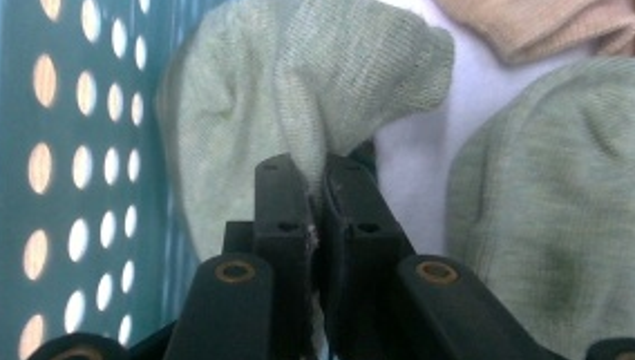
Pixel (309, 52) is it farther from camera than pixel (240, 307)? Reply YES or NO. YES
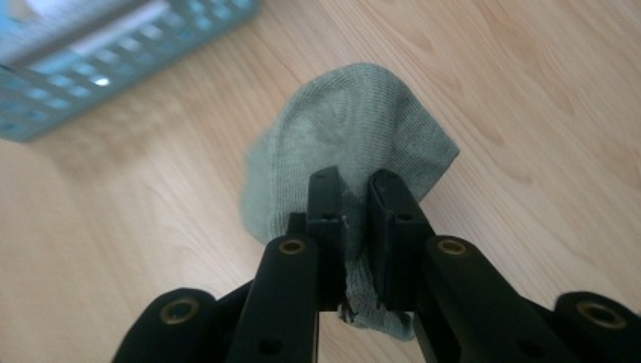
The grey-green sock at (348, 136) is it farther from camera than pixel (123, 274)? Reply YES or NO. NO
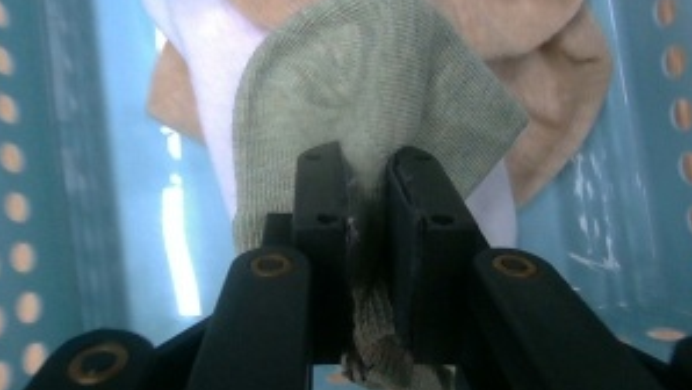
Pixel (444, 263) is it farther from camera than pixel (340, 117)? Reply YES or NO. NO
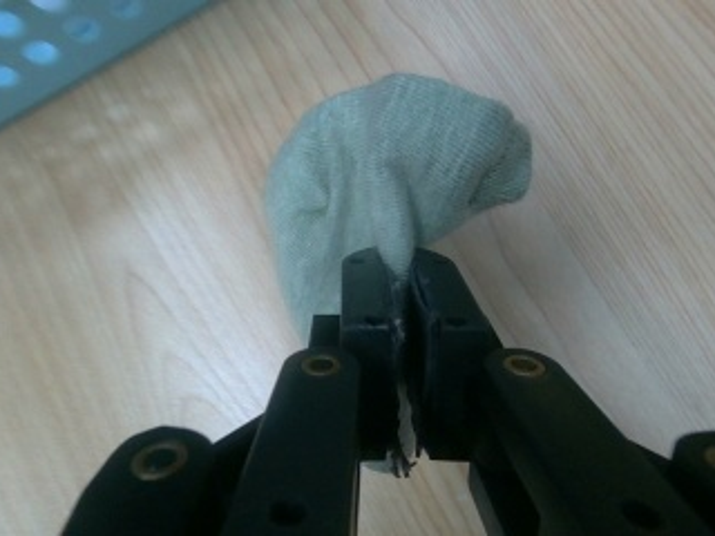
The sock at (389, 177) is it farther from camera than the wooden desk at (74, 336)? Reply YES or NO. NO
